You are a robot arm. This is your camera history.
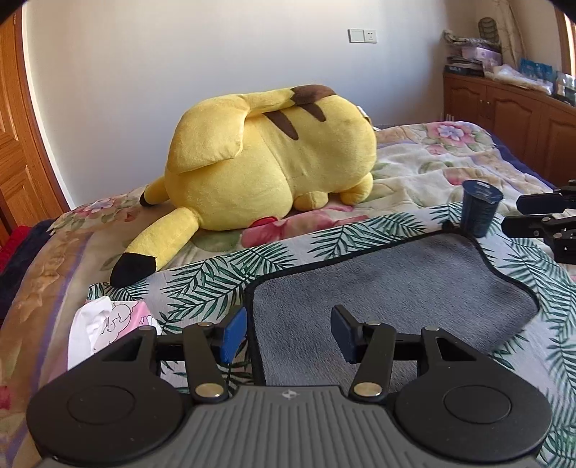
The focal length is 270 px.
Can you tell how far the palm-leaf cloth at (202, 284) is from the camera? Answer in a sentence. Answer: I'd estimate 0.324m.
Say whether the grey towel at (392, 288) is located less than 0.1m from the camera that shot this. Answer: No
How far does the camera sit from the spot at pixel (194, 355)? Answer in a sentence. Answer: That's 0.076m.
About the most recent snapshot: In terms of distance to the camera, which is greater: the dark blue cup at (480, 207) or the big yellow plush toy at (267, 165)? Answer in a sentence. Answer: It's the big yellow plush toy.
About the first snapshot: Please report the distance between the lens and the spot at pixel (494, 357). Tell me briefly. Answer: 0.184m.
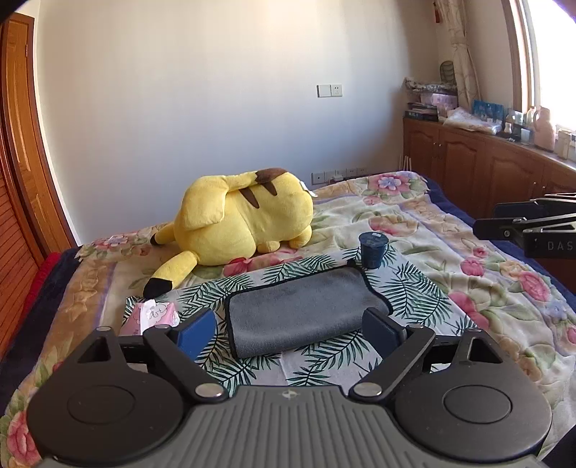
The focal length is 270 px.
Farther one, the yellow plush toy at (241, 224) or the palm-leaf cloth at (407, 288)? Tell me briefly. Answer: Probably the yellow plush toy.
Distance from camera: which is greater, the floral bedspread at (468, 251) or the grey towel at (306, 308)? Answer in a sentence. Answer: The farther one is the floral bedspread.
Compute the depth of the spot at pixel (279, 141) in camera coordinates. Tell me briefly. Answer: 1.605m or so.
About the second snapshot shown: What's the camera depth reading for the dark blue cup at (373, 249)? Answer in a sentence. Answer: It's 0.573m away.
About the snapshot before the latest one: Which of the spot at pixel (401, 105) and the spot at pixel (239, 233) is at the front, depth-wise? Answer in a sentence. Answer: The closer one is the spot at pixel (239, 233).
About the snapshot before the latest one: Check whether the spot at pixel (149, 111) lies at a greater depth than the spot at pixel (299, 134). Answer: Yes
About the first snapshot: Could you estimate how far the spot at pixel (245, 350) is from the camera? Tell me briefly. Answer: Roughly 0.240m from the viewpoint.
